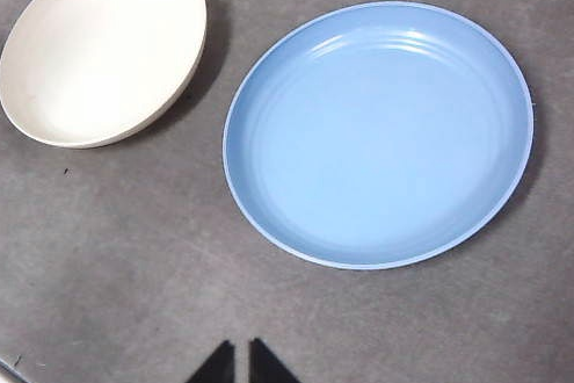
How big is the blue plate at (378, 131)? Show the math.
Real size ≈ 19.7 cm
Edge pixels: (224, 135), (531, 135)
Size in pixels = 531 - 224 = 307 px
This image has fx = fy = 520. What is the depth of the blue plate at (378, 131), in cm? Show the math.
Depth = focal length · real size / size in pixels = 520 · 19.7 / 307 = 33.4 cm
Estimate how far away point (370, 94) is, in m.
0.38
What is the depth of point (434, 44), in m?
0.37
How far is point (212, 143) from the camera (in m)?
0.41
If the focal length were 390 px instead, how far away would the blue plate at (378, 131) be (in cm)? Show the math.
Depth = focal length · real size / size in pixels = 390 · 19.7 / 307 = 25.0 cm
